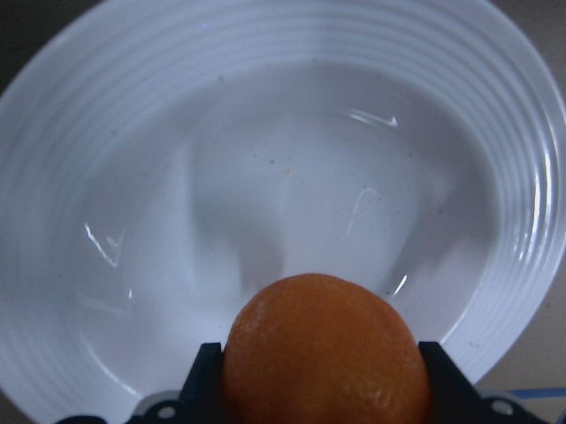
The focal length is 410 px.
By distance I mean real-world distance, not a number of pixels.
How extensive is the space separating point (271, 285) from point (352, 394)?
4.9 cm

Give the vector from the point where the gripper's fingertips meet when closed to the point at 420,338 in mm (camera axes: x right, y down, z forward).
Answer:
(51, 2, 33)

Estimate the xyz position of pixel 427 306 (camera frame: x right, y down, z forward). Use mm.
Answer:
(65, 44, 188)

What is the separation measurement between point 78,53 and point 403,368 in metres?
0.125

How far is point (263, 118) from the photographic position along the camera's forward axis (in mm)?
135

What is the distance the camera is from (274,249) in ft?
0.516

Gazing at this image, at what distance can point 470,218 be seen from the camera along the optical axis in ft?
0.564

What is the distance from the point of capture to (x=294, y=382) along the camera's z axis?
11.1cm

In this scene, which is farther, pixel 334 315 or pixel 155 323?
pixel 155 323

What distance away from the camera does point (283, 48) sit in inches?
4.87

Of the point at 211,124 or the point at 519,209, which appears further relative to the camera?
the point at 519,209

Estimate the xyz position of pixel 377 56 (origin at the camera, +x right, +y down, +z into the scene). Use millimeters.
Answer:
(29, -50, 131)

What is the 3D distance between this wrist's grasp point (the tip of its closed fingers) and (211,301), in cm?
4.7

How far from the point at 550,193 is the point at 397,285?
2.93 inches

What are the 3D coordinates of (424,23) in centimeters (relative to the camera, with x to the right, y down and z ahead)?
(4.3, -5.9, 12.7)

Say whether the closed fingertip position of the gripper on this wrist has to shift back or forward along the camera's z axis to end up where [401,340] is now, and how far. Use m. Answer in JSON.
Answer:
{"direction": "back", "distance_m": 0.035}

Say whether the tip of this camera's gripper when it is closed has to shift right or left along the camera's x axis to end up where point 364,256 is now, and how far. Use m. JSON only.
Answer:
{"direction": "right", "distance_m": 0.020}

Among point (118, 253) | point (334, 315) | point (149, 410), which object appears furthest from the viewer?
point (118, 253)

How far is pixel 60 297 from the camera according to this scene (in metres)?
0.142

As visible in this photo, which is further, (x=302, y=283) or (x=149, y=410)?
(x=302, y=283)

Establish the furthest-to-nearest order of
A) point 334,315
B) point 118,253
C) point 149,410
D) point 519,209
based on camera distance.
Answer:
point 519,209 → point 118,253 → point 334,315 → point 149,410

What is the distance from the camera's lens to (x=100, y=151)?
12.8cm

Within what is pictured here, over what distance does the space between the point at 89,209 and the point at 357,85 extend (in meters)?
0.098

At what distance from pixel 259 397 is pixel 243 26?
0.105 metres

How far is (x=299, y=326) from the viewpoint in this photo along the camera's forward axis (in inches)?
4.84

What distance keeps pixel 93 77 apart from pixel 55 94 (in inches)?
0.43

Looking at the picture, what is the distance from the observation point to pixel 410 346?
0.127 meters
